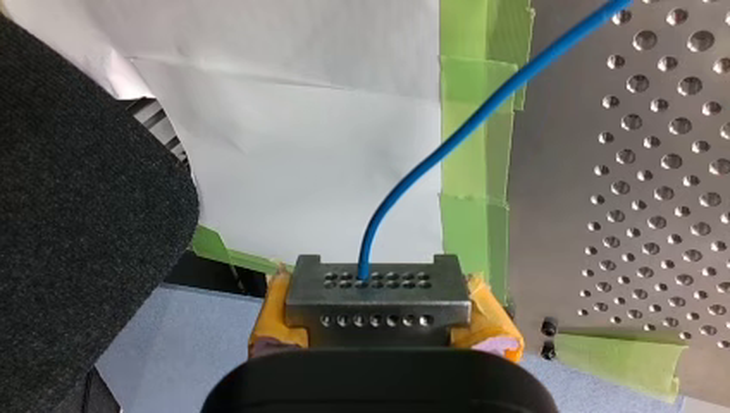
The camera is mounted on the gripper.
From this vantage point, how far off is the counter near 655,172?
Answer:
25.7 cm.
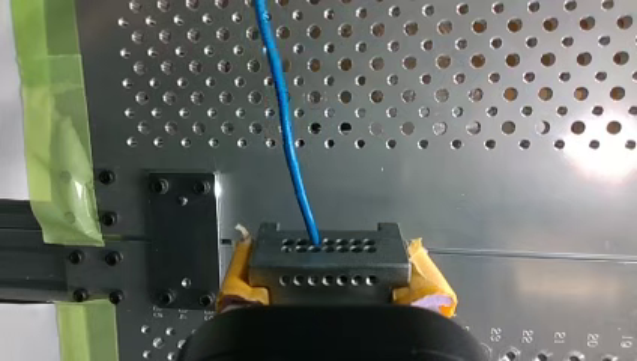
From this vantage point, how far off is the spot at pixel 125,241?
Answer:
33.2 cm.
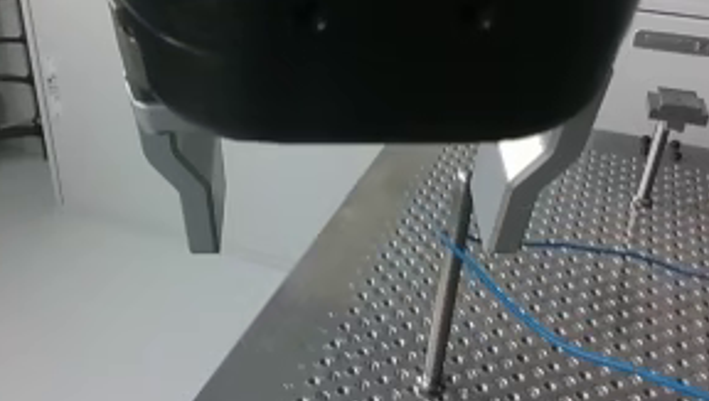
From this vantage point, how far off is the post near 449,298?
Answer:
44.7 cm.
